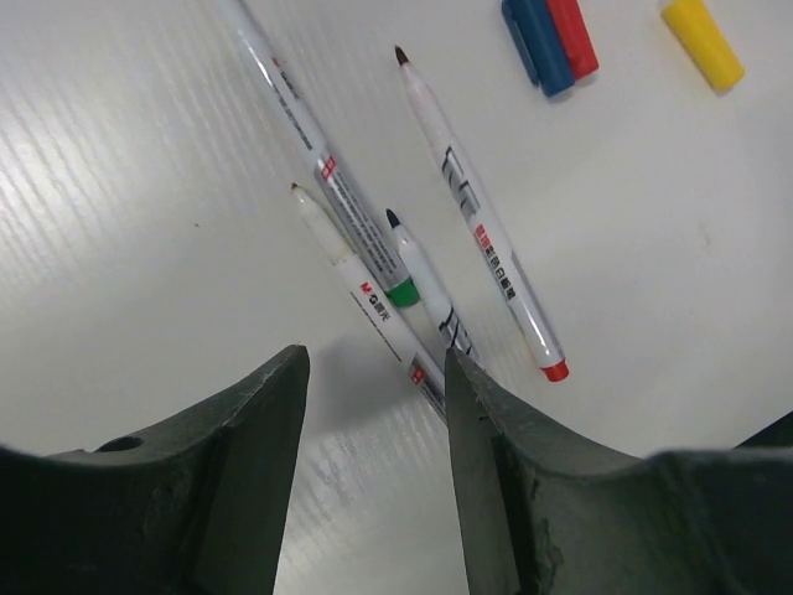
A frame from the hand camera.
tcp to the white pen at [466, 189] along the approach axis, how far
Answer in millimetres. 59
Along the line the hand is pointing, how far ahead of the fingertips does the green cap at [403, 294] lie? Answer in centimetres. 3.1
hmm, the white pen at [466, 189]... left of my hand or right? right
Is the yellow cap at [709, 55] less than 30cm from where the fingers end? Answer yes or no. yes
